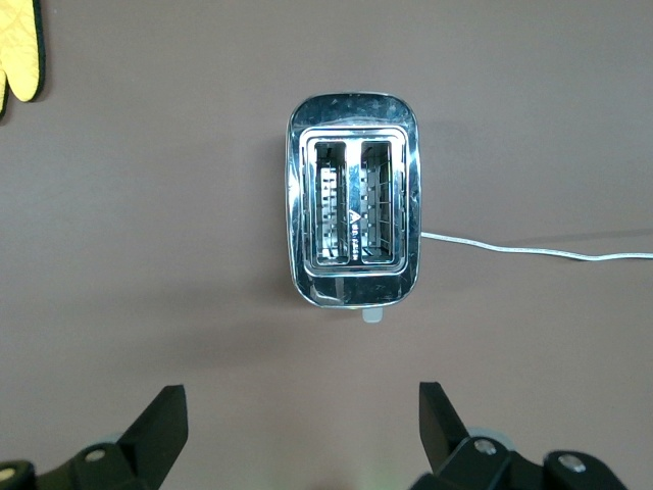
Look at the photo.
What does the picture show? A shiny two-slot toaster with a white cord sits on a plain greyish surface, with black gripper fingers at the bottom and part of a yellow item in the top left corner.
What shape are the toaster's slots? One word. Rectangular
What depth does the camera see pixel x=438, y=42 at (cm)? 60.6
I want to know how far pixel x=2, y=127 is from the camera. Measure in cm. 59.8
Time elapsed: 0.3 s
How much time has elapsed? 0.3 s have elapsed.
between the toaster at pixel x=351, y=212 and pixel x=16, y=394 which is further from camera pixel x=16, y=394
Of pixel x=446, y=464 and pixel x=602, y=65, which one is farther from the camera? pixel x=602, y=65
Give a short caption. Toaster seen from above
